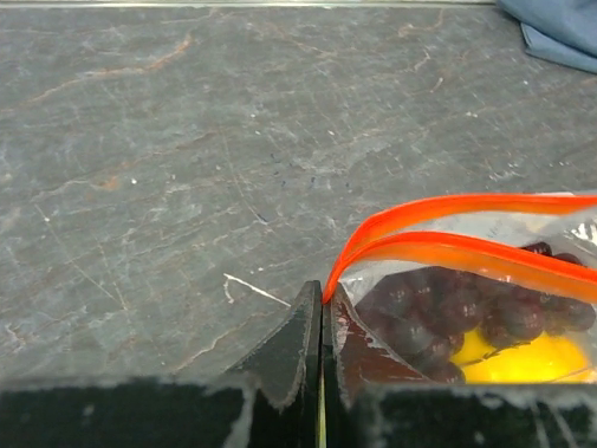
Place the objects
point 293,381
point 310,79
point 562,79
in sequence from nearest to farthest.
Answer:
point 293,381 → point 310,79 → point 562,79

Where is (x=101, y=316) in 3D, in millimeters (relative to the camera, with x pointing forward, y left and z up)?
(334, 139, -66)

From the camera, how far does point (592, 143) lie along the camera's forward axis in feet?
1.61

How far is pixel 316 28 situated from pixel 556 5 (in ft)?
1.04

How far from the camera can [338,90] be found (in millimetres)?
499

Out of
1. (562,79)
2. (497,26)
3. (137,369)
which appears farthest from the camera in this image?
(497,26)

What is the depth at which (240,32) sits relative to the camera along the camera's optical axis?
0.54m

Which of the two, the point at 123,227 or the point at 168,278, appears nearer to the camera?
the point at 168,278

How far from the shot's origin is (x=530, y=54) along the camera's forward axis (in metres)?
0.58

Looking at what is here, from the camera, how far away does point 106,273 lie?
0.35m

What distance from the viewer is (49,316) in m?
0.33

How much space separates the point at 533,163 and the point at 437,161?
0.11 m

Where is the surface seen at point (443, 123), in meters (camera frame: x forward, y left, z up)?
(0.485, -0.155, 0.107)

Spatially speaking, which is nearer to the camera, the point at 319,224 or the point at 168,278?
the point at 168,278

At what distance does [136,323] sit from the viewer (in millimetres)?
333

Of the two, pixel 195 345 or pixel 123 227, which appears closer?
pixel 195 345

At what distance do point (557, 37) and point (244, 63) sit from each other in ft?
1.35

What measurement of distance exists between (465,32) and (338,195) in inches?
13.30

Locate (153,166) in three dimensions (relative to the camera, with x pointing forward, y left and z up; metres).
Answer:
(0.417, 0.128, 0.051)

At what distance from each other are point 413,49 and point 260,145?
9.90 inches

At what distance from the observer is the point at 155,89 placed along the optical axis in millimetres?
474

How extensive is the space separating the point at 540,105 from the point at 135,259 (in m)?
0.47

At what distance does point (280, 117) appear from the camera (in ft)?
1.53
